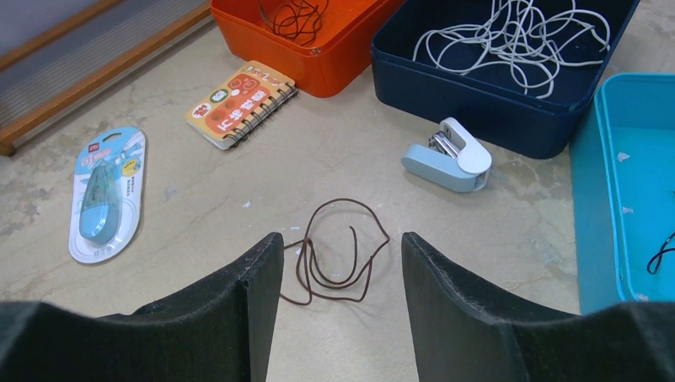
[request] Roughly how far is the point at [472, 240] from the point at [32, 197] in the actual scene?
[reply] ~0.442 meters
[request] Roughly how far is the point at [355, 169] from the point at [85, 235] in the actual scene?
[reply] ~0.245 meters
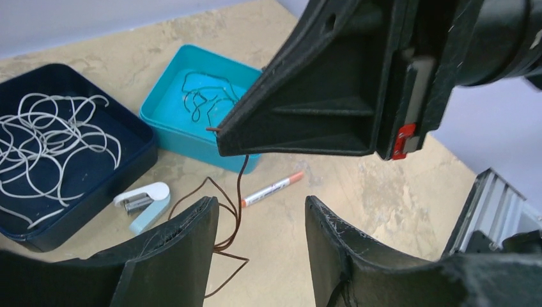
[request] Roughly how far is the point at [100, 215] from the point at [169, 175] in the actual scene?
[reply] ~0.098 meters
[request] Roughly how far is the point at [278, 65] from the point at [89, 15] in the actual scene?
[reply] ~0.513 meters
